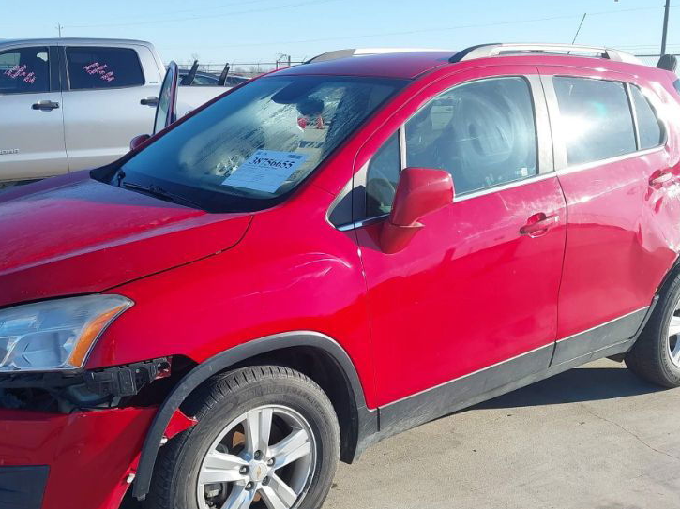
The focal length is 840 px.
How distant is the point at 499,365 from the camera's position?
3703mm

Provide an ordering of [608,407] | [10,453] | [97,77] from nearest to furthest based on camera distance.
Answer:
[10,453] < [608,407] < [97,77]

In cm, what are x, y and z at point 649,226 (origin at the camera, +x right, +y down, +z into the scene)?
(154, -14, 424)

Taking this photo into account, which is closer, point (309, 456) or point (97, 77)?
point (309, 456)

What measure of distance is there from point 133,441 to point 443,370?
1387 millimetres

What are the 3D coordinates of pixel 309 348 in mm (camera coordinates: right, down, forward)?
(-109, 341, 3022)

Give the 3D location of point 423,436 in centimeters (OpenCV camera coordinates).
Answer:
(41, 90, 412)

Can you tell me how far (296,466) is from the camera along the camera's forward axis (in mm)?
3080

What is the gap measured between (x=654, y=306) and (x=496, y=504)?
5.18ft

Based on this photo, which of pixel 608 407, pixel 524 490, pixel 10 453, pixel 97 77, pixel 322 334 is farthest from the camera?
pixel 97 77

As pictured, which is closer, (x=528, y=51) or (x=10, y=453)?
(x=10, y=453)

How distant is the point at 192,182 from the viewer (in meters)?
3.57

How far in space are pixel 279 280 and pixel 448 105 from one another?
3.96 ft

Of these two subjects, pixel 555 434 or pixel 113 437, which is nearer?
pixel 113 437

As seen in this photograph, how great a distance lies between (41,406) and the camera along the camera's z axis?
2.57 meters

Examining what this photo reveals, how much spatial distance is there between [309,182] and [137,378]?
3.37 feet

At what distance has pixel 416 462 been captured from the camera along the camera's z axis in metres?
3.86

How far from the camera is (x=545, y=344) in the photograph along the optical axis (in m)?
3.88

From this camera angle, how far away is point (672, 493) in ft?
12.0

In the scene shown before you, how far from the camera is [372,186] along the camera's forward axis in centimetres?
324

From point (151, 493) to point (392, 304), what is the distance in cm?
112

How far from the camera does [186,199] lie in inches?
133

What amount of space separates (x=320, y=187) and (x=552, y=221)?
3.88 feet
